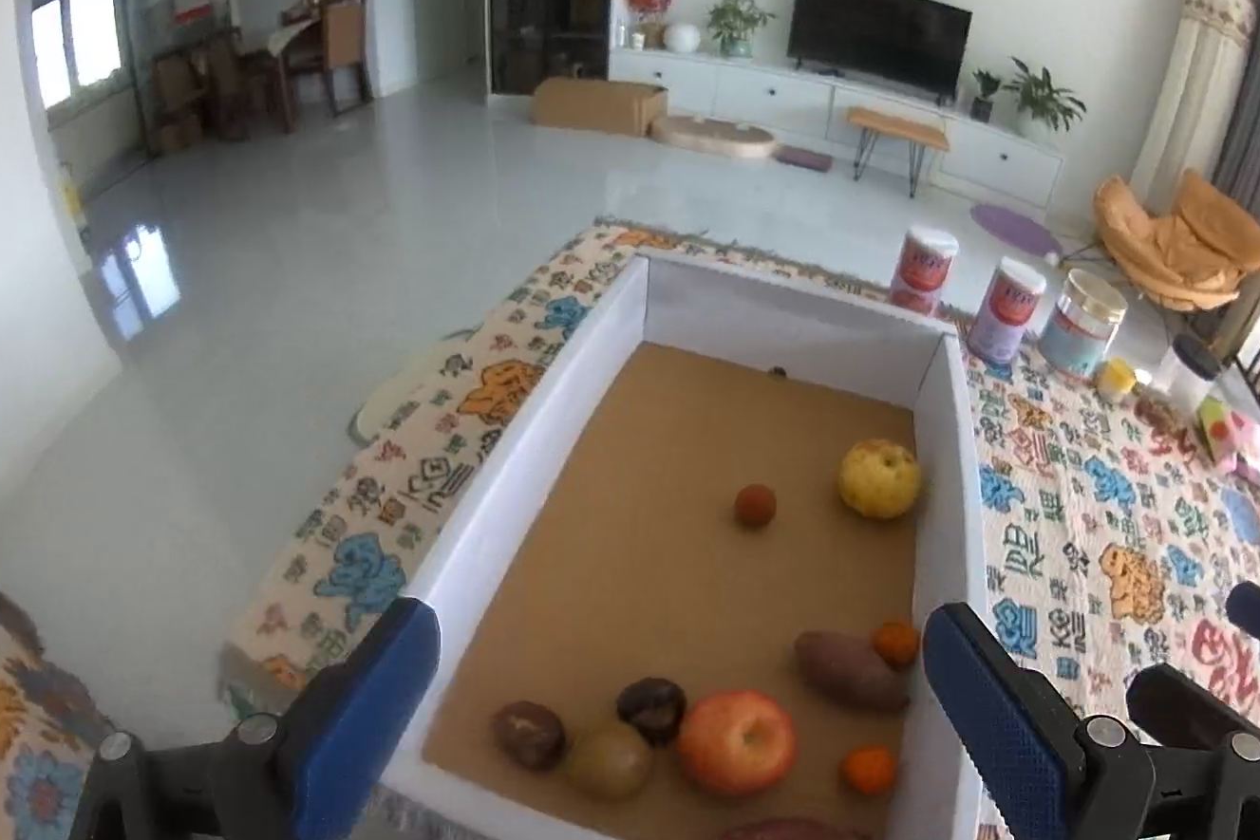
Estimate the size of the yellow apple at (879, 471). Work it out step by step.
True size ≈ 6.4 cm
Endpoints: (879, 438), (879, 520)
Size in pixels = 520 - 438 = 82 px
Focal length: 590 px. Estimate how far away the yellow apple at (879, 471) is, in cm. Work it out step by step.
Distance from the camera = focal length · true size / size in pixels = 590 · 6.4 / 82 = 46.0 cm
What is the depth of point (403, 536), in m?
0.414
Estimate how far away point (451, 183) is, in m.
2.171
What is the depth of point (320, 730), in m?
0.062
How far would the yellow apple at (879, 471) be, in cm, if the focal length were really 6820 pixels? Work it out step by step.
Distance from the camera = focal length · true size / size in pixels = 6820 · 6.4 / 82 = 532.3 cm
